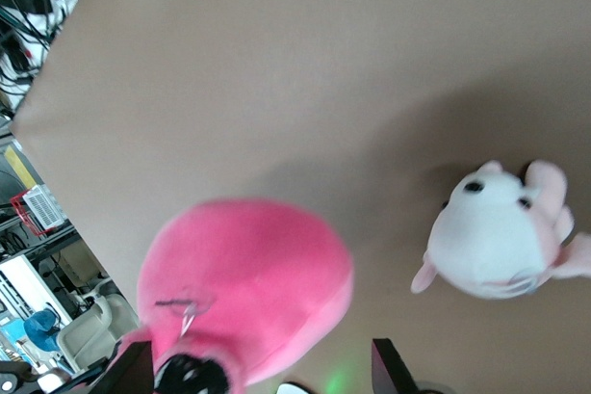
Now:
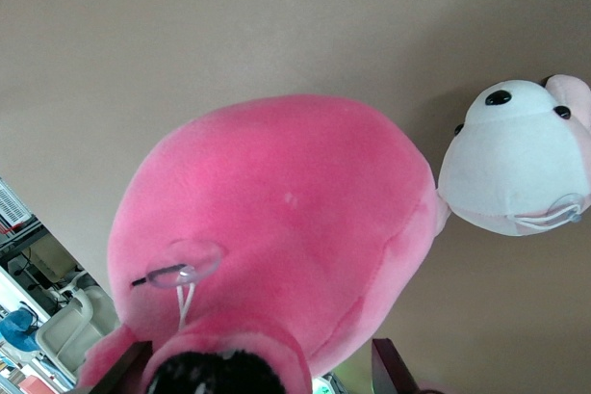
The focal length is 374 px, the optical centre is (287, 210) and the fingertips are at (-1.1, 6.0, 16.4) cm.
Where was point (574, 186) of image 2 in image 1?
[530, 264]
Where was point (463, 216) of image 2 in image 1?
[445, 275]
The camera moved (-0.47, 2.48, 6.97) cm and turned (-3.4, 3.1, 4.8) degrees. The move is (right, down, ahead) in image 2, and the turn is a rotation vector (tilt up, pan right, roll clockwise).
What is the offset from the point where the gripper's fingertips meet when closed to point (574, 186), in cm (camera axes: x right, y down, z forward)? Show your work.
Same point in image 1: (530, 264)
Lens distortion: small
With the camera's turn undone = (530, 264) rotated by (3.4, -3.1, -4.8) degrees = (504, 221)
Shift in x = 504 - 574 = -70 px
Pixels from centre = 504 - 287 = 217 px
Depth = (focal length * move right - pixels from centre * move ahead) / shift = (374 * (-0.47) - 217 * 6.97) / (-70) = (-175.78 - 1512.49) / (-70) = -1688.27 / (-70) = 24.1 cm
Right of the camera ≈ 18.8 cm
Down from the camera ≈ -1.6 cm
Offset = (right, down, depth) - fingertips = (18.8, -1.6, 24.1) - (-1.1, 6.0, 16.4) = (19.9, -7.6, 7.7) cm
Between the fingers? no
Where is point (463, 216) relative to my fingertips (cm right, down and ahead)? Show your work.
Same point in image 1: (445, 275)
Lens distortion: small
With the camera's turn undone = (445, 275) rotated by (3.4, -3.1, -4.8) degrees = (424, 239)
Shift in x = 424 - 463 = -39 px
Pixels from centre = 424 - 287 = 137 px
Depth = (focal length * move right - pixels from centre * move ahead) / shift = (374 * (-0.47) - 137 * 6.97) / (-39) = (-175.78 - 954.89) / (-39) = -1130.67 / (-39) = 29.0 cm
Right of the camera ≈ 13.8 cm
Down from the camera ≈ 0.4 cm
Offset = (right, down, depth) - fingertips = (13.8, 0.4, 29.0) - (-1.1, 6.0, 16.4) = (14.9, -5.6, 12.6) cm
Between the fingers? no
